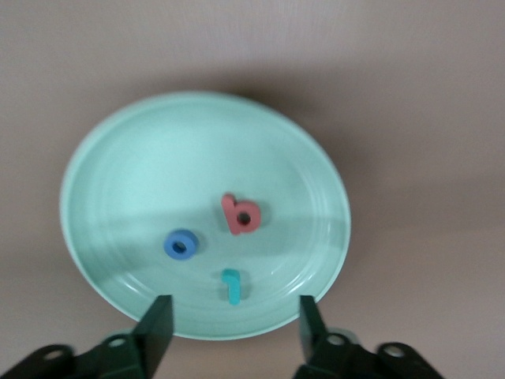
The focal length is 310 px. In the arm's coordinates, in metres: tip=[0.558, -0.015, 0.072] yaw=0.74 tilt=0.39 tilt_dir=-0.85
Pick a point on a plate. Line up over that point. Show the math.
Plate: pixel (157, 165)
Going straight down, the gripper lands at: (241, 235)
Offset right in the picture ≈ -0.056 m
Offset up in the picture ≈ 0.053 m
Picture right, in the arm's axes = (cos(yaw), sin(yaw)) = (cos(0.74), sin(0.74)) = (0.738, 0.674)
Picture up, in the arm's axes = (-sin(yaw), cos(yaw)) = (-0.674, 0.738)
Move = offset right × picture right + offset up × picture up = -0.056 × (0.738, 0.674) + 0.053 × (-0.674, 0.738) = (-0.077, 0.001) m
Target = tip + move = (0.558, -0.015) + (-0.077, 0.001) = (0.481, -0.014) m
Distance to move = √((-0.077)² + 0.001²) = 0.077 m
Already lined up (within 0.02 m)? 0.077 ≥ 0.02, so no
